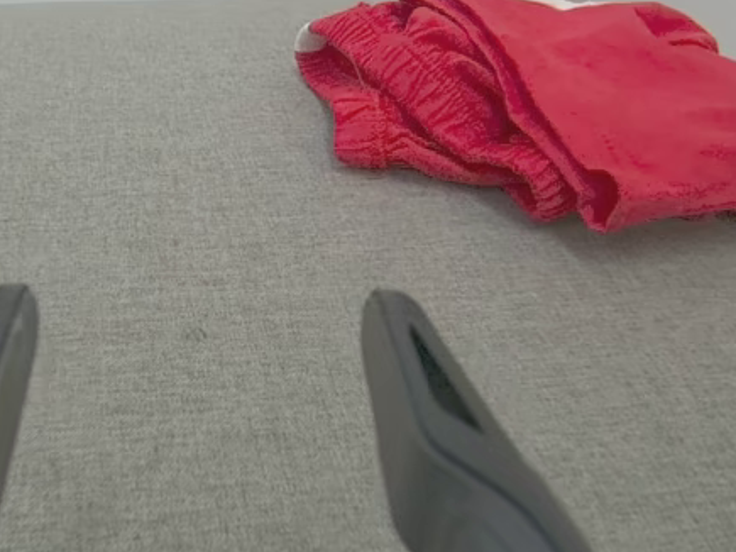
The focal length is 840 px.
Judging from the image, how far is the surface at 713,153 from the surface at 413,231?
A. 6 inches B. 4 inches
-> B
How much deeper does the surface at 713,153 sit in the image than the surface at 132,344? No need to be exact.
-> 2 inches
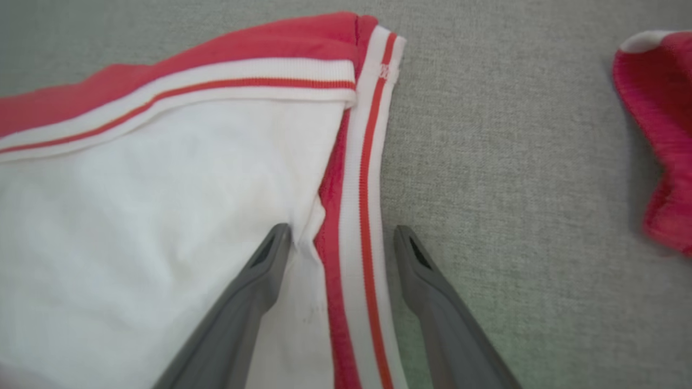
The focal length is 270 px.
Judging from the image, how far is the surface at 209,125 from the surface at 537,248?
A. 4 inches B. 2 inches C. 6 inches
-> C
